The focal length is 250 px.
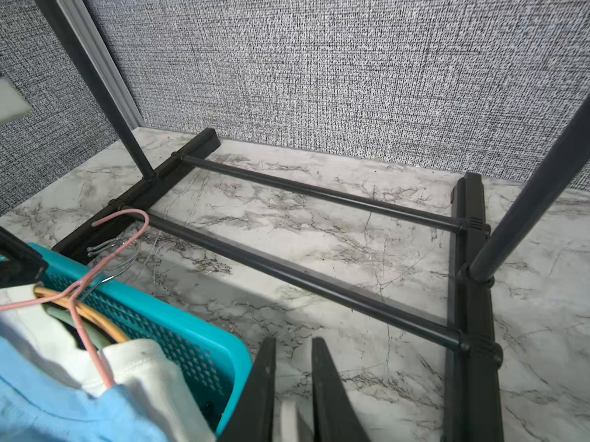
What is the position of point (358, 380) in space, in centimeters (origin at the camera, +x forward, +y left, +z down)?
(26.7, -6.8, 15.8)

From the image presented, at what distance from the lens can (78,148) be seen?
0.669m

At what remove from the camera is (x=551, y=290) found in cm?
30.5

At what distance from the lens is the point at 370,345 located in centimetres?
29.0

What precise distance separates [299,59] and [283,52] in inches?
1.42

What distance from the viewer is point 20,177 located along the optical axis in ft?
1.899

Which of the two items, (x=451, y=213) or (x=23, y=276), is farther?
(x=451, y=213)

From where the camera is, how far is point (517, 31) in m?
0.319

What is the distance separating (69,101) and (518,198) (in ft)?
3.021

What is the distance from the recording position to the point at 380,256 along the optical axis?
369mm

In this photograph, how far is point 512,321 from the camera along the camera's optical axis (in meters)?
0.286

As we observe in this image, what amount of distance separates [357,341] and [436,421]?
0.307 feet

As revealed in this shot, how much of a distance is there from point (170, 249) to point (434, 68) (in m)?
0.509

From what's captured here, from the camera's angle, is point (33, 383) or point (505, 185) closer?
point (33, 383)

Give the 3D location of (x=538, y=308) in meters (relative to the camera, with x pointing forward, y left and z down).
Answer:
(0.292, -0.285, 0.095)

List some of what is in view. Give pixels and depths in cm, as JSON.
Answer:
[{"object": "white clothespin", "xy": [288, 421], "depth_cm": 6.6}]

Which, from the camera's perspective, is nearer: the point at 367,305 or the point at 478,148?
the point at 367,305

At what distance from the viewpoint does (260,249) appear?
0.403 metres
